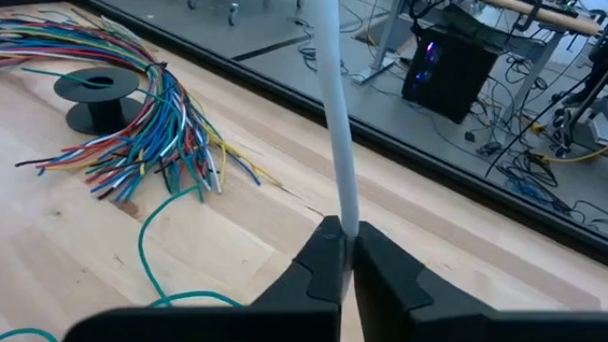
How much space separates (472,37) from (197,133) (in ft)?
7.265

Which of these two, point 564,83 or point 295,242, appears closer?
point 295,242

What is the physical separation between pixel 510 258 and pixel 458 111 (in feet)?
7.120

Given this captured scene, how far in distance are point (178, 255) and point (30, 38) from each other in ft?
1.174

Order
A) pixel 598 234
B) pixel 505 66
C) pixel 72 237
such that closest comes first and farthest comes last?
pixel 72 237 → pixel 598 234 → pixel 505 66

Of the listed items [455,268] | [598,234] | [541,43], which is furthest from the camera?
[541,43]

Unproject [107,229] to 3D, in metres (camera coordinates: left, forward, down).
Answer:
(0.136, 0.243, 0.041)

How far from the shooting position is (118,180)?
272 mm

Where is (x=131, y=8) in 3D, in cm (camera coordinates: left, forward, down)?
(131.8, 270.0, -125.0)

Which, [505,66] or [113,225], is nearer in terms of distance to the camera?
[113,225]

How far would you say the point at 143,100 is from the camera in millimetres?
377

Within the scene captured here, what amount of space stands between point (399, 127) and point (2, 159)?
1.956 m

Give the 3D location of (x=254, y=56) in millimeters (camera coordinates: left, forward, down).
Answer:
(343, 2440, -799)

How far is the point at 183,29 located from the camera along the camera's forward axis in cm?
256.5

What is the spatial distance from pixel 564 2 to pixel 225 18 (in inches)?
93.13

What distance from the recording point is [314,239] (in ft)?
0.289

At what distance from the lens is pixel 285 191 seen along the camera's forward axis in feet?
1.015

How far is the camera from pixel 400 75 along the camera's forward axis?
2701 mm

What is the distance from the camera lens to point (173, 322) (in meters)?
0.034

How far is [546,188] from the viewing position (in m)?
1.804

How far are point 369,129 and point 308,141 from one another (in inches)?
2.77

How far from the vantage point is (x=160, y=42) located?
0.482m

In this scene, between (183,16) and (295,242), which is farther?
(183,16)
